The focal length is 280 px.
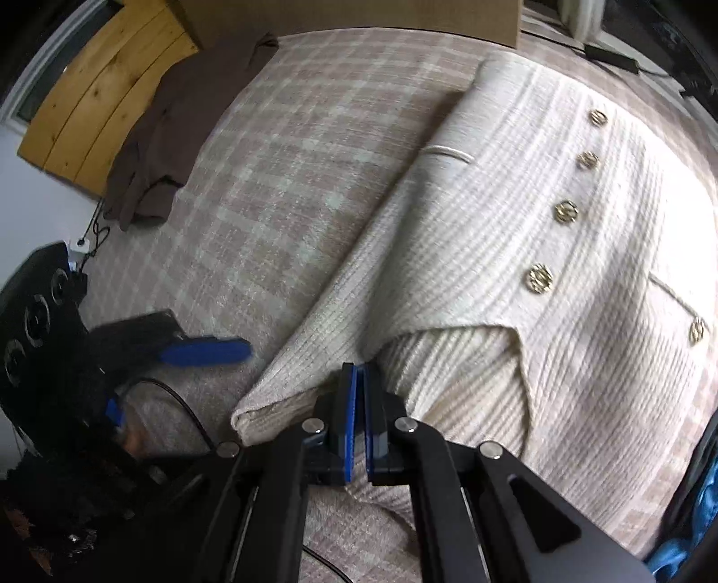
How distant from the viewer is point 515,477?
0.050 meters

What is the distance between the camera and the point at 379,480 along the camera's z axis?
0.205ft

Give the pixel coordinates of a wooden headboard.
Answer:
[94,90]

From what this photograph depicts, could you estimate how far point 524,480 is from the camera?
4.8 centimetres

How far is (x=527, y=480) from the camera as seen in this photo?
0.048 metres

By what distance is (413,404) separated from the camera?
95mm

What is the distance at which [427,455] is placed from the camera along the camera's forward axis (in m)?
0.061

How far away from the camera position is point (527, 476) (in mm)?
49
